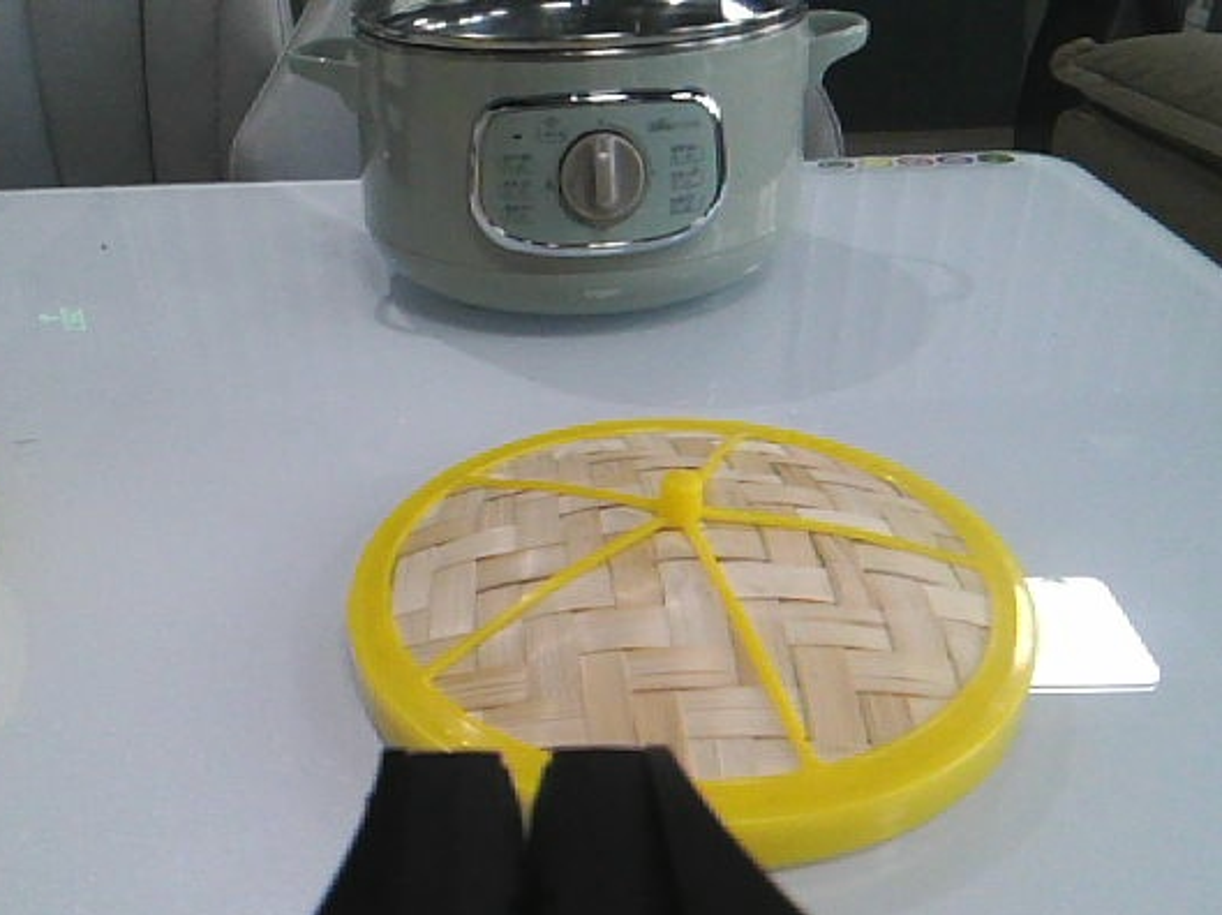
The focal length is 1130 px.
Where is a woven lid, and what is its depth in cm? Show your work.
Pixel: (694, 601)
Opposite edges: (378, 533), (1018, 716)
Apparent size = sqrt((1018 - 378)**2 + (716 - 533)**2) = 666 px
Physical size ~ 21.6 cm
Depth = focal length * physical size / apparent size = 1130 * 21.6 / 666 = 36.6 cm
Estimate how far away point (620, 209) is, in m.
0.544
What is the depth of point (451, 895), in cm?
8.8
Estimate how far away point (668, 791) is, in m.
0.104
